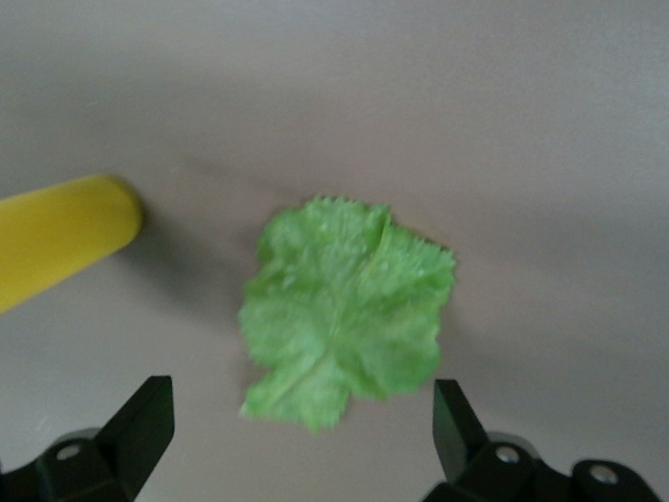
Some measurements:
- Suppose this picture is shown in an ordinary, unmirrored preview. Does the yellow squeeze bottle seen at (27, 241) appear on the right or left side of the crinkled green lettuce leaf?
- Left
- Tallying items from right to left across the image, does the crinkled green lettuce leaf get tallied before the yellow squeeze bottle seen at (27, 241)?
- Yes
